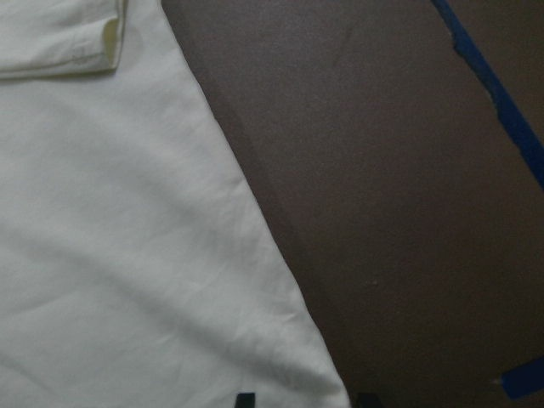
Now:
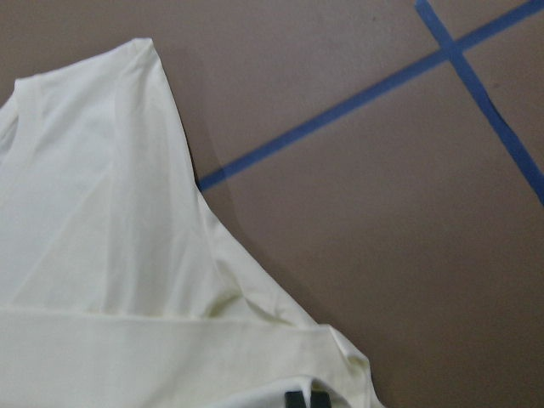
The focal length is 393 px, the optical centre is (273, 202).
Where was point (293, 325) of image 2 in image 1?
out of view
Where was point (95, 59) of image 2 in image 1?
out of view
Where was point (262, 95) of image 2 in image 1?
out of view
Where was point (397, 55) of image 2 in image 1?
out of view
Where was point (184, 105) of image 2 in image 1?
out of view
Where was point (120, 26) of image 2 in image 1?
out of view
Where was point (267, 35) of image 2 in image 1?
out of view
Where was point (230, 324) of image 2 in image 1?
out of view
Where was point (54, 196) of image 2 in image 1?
out of view
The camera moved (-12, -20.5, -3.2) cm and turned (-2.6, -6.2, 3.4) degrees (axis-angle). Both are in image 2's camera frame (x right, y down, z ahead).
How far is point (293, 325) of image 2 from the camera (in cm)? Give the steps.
Same point in image 1: out of view, so can't triangulate
Estimated depth ~ 26.1 cm
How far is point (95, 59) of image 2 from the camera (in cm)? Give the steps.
Same point in image 1: out of view, so can't triangulate
Estimated depth ~ 36.1 cm
